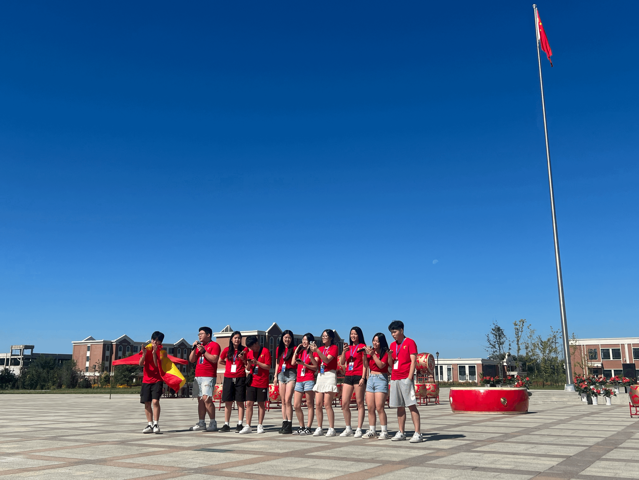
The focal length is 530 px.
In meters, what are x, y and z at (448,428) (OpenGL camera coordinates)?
(2.74, -3.97, -11.16)

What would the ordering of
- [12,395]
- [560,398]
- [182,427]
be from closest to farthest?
[182,427] < [560,398] < [12,395]

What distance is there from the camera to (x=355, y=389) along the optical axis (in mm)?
8914

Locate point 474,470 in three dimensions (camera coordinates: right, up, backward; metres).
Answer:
(1.72, -2.55, -5.86)

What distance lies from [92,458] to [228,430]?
3.72 meters

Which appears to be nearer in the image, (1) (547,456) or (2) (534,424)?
(1) (547,456)

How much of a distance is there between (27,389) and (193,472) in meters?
72.6

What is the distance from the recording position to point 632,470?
5.91 metres

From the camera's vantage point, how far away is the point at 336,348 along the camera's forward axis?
9203 millimetres

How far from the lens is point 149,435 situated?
955 cm

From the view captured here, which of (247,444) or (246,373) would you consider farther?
(246,373)

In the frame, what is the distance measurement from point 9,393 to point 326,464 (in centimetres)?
5745

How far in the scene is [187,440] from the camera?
8.62 metres

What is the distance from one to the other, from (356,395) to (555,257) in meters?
20.5

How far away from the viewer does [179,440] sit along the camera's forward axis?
8.62 m

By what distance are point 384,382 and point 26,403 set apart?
77.7 feet

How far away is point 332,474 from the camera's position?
5.59 meters

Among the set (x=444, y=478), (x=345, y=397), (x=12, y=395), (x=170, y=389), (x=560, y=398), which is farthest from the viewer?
(x=12, y=395)

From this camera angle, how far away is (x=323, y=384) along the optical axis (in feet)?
29.6

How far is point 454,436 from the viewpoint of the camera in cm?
934

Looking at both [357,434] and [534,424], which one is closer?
[357,434]

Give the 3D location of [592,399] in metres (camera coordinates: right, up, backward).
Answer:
(12.07, -7.03, -23.33)

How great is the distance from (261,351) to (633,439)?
6689 millimetres
